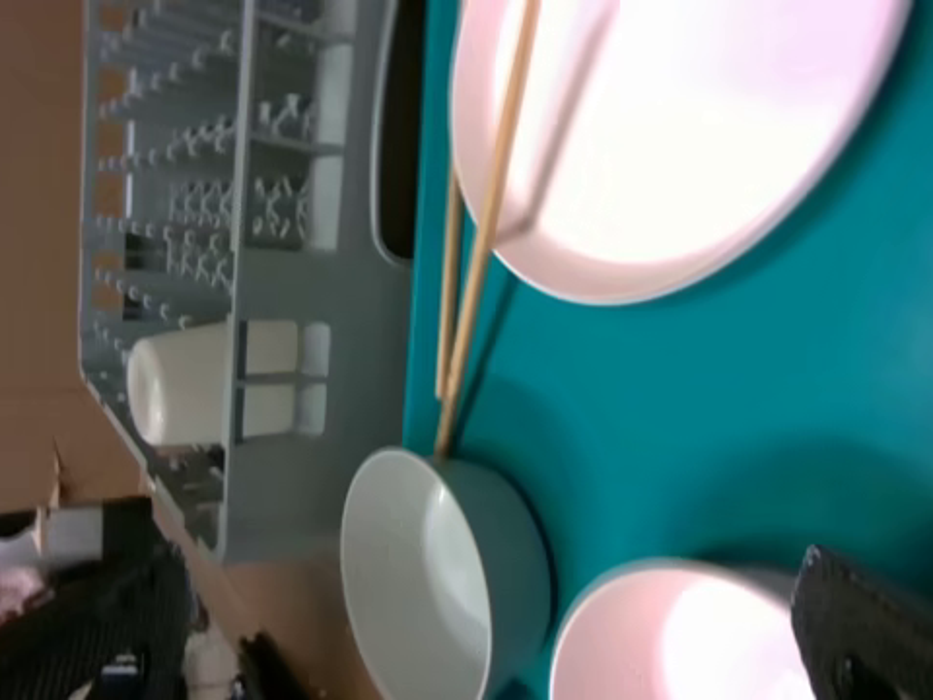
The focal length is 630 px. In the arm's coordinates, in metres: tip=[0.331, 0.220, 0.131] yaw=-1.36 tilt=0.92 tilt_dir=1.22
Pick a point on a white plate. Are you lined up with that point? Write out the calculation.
White plate: at (700, 96)
Going straight down, the gripper lands at: (832, 468)
Error right in the image ~ -0.040 m
Error up in the image ~ 0.121 m
Image right, in the arm's axes = (cos(yaw), sin(yaw)) = (cos(-1.36), sin(-1.36)) = (0.209, -0.978)
Image up, in the arm's axes = (-sin(yaw), cos(yaw)) = (0.978, 0.209)
Move = error right * image right + error up * image up = -0.040 * (0.209, -0.978) + 0.121 * (0.978, 0.209) = (0.110, 0.064) m
Target = tip + move = (0.331, 0.220) + (0.110, 0.064) = (0.441, 0.284) m
Distance to move = sqrt(0.110**2 + 0.064**2) = 0.127 m
Lined up (within 0.02 m)? 0.127 >= 0.02, so no
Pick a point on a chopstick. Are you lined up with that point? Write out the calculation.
Chopstick: at (498, 177)
Going straight down, the gripper lands at: (832, 468)
Error right in the image ~ -0.114 m
Error up in the image ~ 0.104 m
Image right, in the arm's axes = (cos(yaw), sin(yaw)) = (cos(-1.36), sin(-1.36)) = (0.209, -0.978)
Image up, in the arm's axes = (-sin(yaw), cos(yaw)) = (0.978, 0.209)
Move = error right * image right + error up * image up = -0.114 * (0.209, -0.978) + 0.104 * (0.978, 0.209) = (0.078, 0.133) m
Target = tip + move = (0.331, 0.220) + (0.078, 0.133) = (0.409, 0.353) m
Distance to move = sqrt(0.078**2 + 0.133**2) = 0.154 m
Lined up (within 0.02 m)? 0.154 >= 0.02, so no
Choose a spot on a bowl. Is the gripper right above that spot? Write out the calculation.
Bowl: at (442, 541)
Going straight down, the gripper lands at: (832, 468)
Error right in the image ~ -0.193 m
Error up in the image ~ -0.066 m
Image right, in the arm's axes = (cos(yaw), sin(yaw)) = (cos(-1.36), sin(-1.36)) = (0.209, -0.978)
Image up, in the arm's axes = (-sin(yaw), cos(yaw)) = (0.978, 0.209)
Move = error right * image right + error up * image up = -0.193 * (0.209, -0.978) + (-0.066) * (0.978, 0.209) = (-0.105, 0.175) m
Target = tip + move = (0.331, 0.220) + (-0.105, 0.175) = (0.226, 0.395) m
Distance to move = sqrt((-0.105)**2 + 0.175**2) = 0.204 m
Lined up (within 0.02 m)? 0.204 >= 0.02, so no
